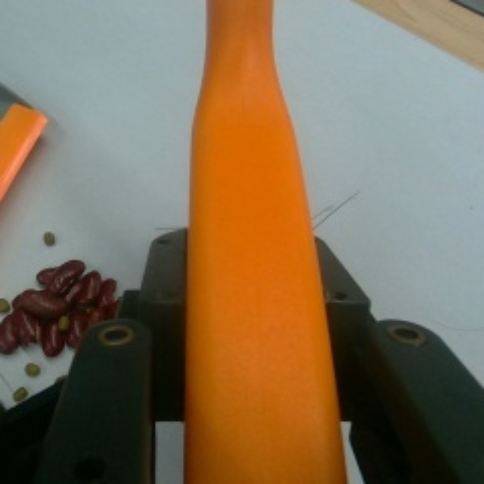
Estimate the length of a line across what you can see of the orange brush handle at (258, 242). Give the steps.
Physical size: about 2.4 cm
Edge pixels: (188, 242), (313, 242)
Size in the image = 313 - 188 = 125 px
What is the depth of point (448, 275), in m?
0.184
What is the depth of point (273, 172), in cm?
8.9
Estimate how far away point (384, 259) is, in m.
0.187
